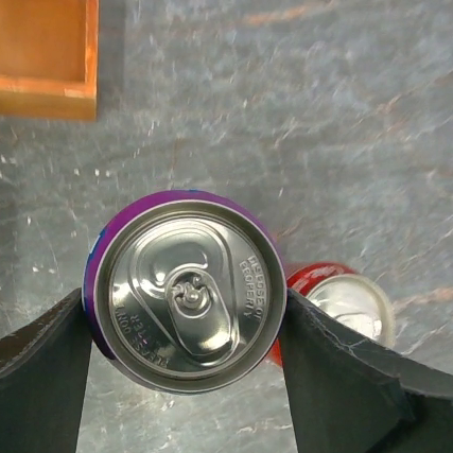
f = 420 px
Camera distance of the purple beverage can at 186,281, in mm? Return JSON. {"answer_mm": 119}
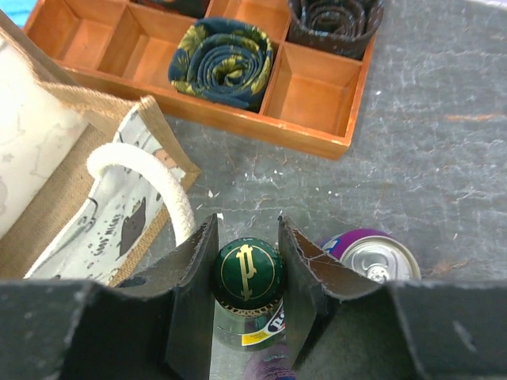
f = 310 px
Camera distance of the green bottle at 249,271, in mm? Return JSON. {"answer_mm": 114}
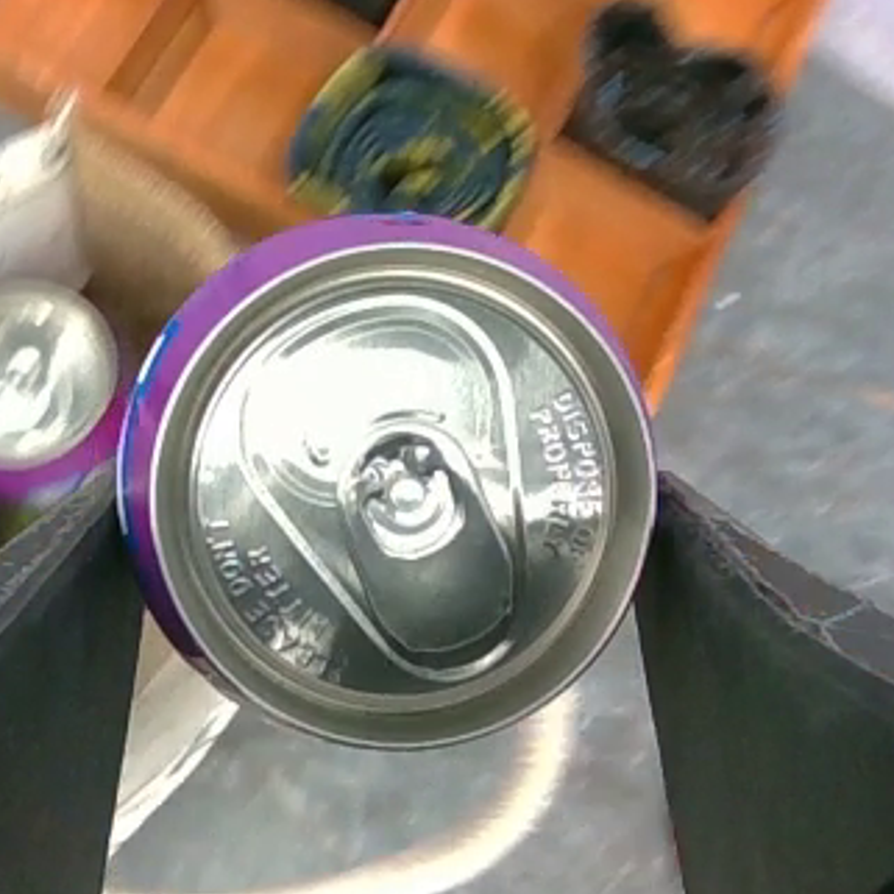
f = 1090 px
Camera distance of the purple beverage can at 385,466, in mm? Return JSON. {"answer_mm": 119}
